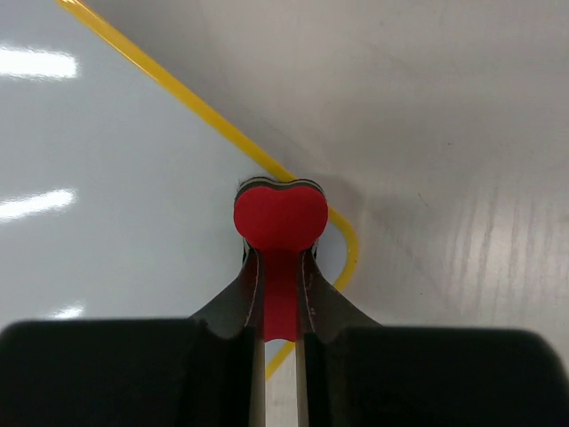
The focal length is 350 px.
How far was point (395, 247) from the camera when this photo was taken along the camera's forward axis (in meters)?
0.173

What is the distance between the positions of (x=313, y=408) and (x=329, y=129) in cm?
14.4

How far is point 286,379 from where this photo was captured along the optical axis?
0.198 meters

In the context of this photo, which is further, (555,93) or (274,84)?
(274,84)

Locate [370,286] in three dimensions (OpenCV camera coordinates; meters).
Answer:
(0.044, 0.035, 0.179)

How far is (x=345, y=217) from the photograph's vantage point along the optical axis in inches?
7.17

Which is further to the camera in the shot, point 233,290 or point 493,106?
point 493,106

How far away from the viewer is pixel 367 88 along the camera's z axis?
0.577 ft

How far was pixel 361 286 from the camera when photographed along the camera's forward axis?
0.180m

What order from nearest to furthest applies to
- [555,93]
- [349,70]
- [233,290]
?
[233,290], [555,93], [349,70]

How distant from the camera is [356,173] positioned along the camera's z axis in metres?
0.179

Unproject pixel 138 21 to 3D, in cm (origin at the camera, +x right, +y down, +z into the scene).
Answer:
(-9.9, -13.2, 23.1)

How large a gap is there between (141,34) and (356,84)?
15.3cm

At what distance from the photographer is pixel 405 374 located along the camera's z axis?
0.102ft

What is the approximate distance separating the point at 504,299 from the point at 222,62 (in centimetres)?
19.6

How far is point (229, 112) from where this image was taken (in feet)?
0.678

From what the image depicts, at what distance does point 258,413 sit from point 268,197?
0.073 metres

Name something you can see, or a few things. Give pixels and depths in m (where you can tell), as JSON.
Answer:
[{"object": "eraser", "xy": [280, 218], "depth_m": 0.133}, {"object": "board", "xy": [107, 178]}]
